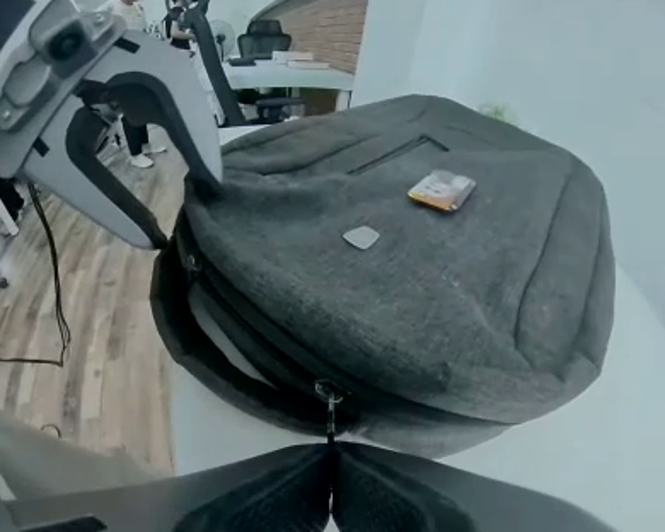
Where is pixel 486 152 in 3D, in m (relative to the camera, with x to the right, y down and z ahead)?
(0.181, -0.142, 0.278)

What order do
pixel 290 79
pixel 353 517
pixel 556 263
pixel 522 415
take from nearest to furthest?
1. pixel 353 517
2. pixel 522 415
3. pixel 556 263
4. pixel 290 79

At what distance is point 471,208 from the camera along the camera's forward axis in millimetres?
200

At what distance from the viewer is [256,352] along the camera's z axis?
11.6 cm

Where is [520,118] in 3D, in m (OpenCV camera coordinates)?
(0.344, -0.292, 0.401)

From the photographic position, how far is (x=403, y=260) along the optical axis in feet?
0.512

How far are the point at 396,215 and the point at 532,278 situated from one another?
105 millimetres

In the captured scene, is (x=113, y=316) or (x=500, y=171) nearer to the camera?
(x=500, y=171)

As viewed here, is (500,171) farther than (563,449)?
Yes

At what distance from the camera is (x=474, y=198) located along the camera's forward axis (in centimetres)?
21.0

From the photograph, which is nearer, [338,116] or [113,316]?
[338,116]

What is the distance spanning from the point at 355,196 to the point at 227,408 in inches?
6.79

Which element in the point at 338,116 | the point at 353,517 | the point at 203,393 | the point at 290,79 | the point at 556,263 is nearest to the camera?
the point at 353,517

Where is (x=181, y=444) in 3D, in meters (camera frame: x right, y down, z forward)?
(-0.078, 0.086, 0.099)

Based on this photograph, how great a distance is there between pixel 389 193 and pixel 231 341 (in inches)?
6.67

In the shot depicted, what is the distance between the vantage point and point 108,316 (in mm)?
1019

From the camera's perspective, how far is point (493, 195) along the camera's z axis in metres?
0.210

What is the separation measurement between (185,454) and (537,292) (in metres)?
0.221

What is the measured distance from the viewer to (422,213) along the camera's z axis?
19.6 cm

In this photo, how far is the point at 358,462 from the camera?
74 mm

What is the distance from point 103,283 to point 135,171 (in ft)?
4.124

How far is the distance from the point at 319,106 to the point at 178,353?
179.7cm

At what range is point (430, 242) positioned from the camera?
6.71 inches
